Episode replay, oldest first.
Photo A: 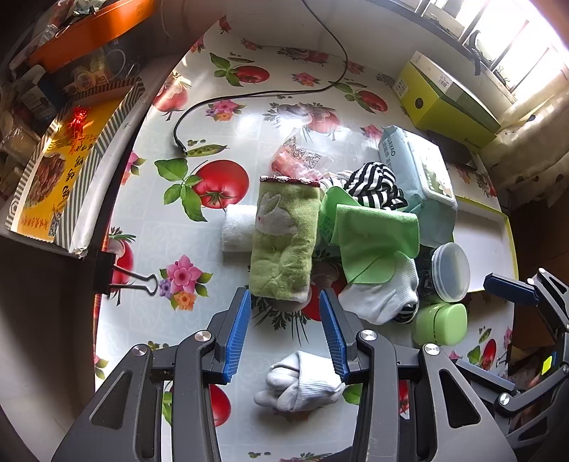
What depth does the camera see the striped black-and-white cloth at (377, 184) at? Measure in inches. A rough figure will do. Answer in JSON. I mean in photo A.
{"estimate_in": 8}
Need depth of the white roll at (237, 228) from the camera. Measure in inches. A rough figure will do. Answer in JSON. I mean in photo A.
{"estimate_in": 8}
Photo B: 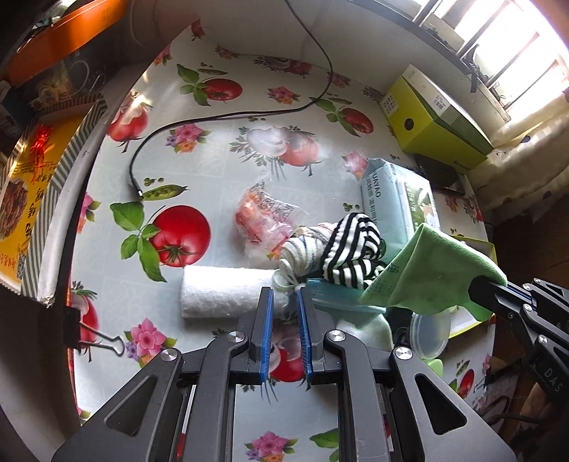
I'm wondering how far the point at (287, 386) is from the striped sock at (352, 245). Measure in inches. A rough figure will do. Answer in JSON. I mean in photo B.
{"estimate_in": 6}
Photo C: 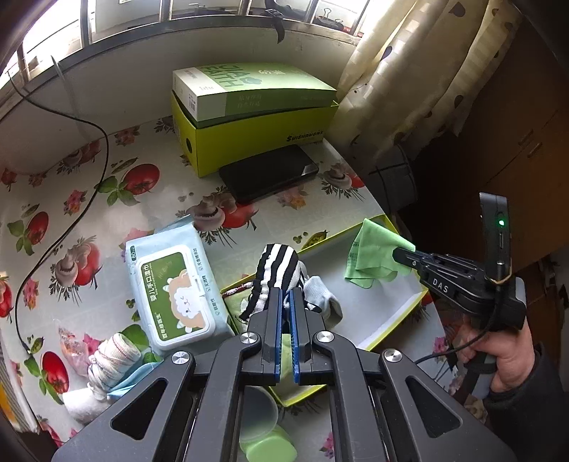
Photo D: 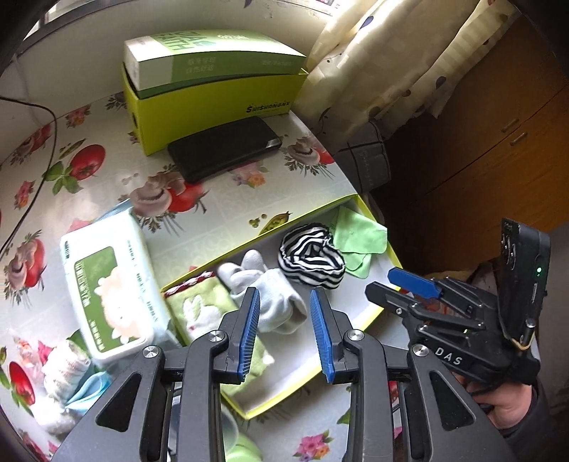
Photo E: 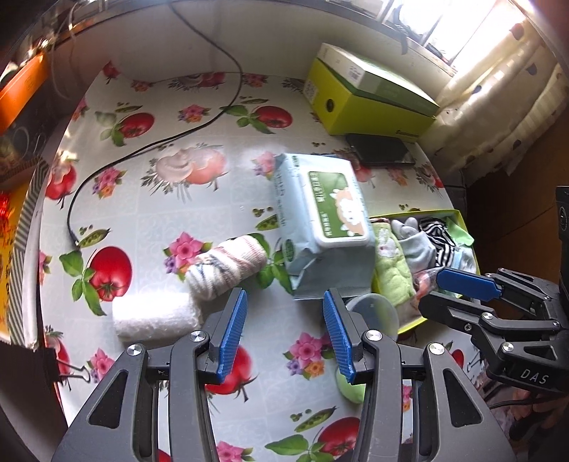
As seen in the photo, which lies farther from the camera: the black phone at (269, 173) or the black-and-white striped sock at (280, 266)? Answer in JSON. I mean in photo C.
{"estimate": "black phone"}
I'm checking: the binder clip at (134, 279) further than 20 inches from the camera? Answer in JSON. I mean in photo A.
{"estimate": false}
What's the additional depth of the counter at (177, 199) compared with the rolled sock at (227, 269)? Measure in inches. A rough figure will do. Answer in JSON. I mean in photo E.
{"estimate_in": 2}
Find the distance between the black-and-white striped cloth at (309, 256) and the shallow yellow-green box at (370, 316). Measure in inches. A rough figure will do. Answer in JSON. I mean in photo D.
{"estimate_in": 4}
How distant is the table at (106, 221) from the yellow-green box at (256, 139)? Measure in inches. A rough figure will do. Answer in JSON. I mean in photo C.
{"estimate_in": 11}
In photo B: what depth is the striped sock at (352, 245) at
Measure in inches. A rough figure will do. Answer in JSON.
{"estimate_in": 7}
